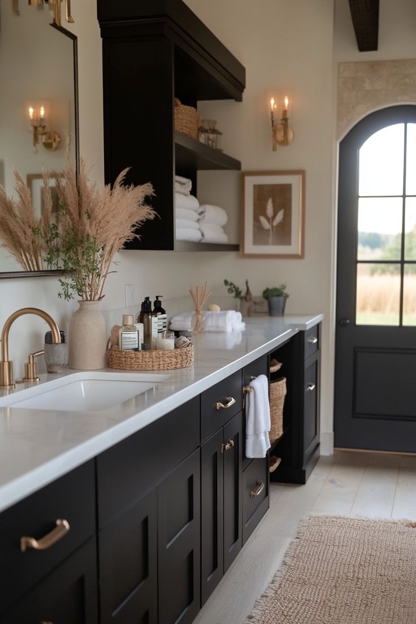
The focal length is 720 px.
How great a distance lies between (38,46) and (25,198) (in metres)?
0.58

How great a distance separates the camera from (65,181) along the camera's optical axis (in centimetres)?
268

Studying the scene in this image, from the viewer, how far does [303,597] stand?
9.10ft

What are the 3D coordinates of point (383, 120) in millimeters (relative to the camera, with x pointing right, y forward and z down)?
(1118, 4562, -1223)

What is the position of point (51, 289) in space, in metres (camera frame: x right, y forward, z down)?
(-0.60, 2.75, -0.09)

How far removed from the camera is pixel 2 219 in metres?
2.37

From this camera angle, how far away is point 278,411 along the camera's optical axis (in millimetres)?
3721

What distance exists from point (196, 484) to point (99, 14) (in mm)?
2034

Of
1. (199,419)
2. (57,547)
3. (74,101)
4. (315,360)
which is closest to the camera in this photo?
(57,547)

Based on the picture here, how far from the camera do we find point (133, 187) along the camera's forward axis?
9.49 feet

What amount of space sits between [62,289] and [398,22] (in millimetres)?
2924

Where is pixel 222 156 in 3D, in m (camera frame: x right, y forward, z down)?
(0.09, 4.10, -0.89)

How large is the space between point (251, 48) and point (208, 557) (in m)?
3.18

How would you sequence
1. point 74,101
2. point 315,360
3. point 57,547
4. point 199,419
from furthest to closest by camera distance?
point 315,360 > point 74,101 > point 199,419 > point 57,547

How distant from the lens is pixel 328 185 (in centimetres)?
446

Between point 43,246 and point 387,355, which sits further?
point 387,355

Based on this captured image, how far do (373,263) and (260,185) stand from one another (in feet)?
2.94

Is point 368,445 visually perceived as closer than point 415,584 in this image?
No

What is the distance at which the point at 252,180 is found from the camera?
4.55 meters

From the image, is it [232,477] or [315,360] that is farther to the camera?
[315,360]

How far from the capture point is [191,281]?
4547 millimetres

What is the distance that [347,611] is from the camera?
8.74 ft

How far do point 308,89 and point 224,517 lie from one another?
9.19ft
